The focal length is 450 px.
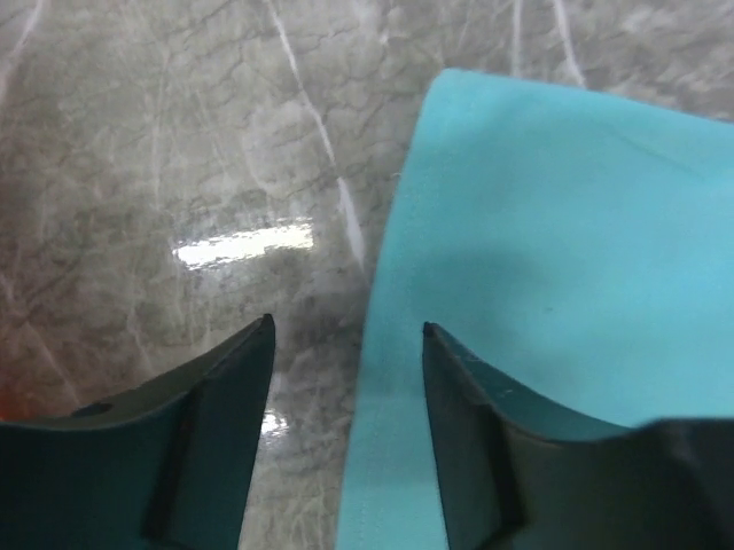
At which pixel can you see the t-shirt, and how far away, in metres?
(551, 229), 0.166 metres

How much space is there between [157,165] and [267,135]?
4.2cm

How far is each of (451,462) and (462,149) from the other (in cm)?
11.1

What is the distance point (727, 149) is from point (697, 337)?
0.241 ft

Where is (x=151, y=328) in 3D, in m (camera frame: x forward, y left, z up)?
(0.170, 0.081, -0.019)

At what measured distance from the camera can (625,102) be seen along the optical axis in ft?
0.55

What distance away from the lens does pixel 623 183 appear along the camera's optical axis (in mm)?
169

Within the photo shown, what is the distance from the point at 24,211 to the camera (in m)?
0.16

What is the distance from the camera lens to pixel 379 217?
0.17 metres

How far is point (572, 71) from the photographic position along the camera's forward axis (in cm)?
16.6

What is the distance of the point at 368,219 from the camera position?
169mm

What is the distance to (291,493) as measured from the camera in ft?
0.59

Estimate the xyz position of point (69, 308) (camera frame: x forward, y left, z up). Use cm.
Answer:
(16.8, 11.2, -1.2)

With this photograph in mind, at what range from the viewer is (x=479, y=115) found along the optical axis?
0.542ft

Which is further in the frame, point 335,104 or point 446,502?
point 335,104

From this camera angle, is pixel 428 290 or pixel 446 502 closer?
pixel 446 502

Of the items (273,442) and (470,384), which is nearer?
(470,384)
